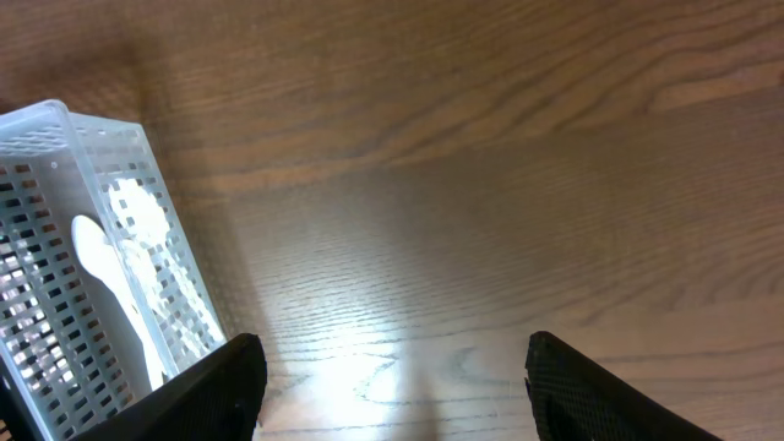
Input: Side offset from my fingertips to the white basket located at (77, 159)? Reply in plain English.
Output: Should be 8.2 in to the left.
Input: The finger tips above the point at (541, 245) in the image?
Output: No.
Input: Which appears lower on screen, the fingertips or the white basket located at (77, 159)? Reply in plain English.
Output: In the camera image, the fingertips appear lower than the white basket located at (77, 159).
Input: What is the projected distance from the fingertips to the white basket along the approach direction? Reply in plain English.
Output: Around 7.1 in forward.
